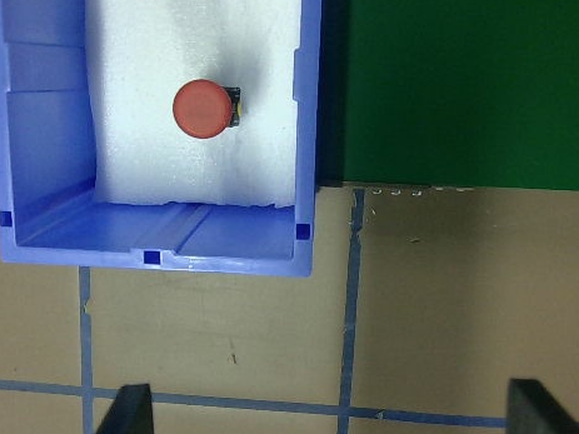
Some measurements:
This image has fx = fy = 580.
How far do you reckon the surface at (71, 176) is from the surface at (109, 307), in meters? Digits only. 0.143
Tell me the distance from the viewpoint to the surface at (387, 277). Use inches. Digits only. 20.1
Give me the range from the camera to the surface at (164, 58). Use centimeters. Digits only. 44.1
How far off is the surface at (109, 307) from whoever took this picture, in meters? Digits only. 0.531
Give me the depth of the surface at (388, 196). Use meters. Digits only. 0.492
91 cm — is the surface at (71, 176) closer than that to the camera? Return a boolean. True
